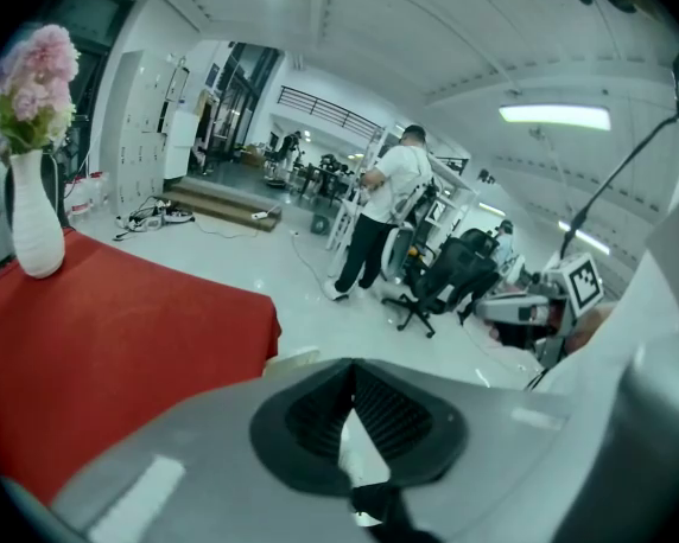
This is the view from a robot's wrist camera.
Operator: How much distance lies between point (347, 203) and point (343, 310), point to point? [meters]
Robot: around 1.28 metres
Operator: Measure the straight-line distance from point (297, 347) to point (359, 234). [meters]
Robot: around 0.97 metres
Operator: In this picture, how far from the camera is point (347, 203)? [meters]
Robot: around 2.10 metres
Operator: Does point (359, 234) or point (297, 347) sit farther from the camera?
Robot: point (359, 234)
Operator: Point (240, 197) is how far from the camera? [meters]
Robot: around 2.42 metres
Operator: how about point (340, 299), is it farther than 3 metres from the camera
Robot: no
